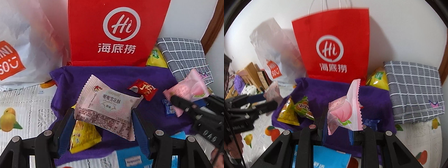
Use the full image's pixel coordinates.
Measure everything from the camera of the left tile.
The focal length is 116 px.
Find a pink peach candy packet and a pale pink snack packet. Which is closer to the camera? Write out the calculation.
Pink peach candy packet: pixel (193, 88), depth ≈ 14.2 cm
Pale pink snack packet: pixel (105, 100), depth ≈ 11.4 cm
Comparison: 11.4 < 14.2
Answer: pale pink snack packet
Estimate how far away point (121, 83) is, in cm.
31.3
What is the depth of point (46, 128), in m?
0.21
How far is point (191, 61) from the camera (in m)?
0.38
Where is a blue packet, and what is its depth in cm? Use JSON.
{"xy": [133, 162], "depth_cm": 14.0}
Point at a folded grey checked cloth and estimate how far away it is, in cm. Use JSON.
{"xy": [186, 57], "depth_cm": 38.0}
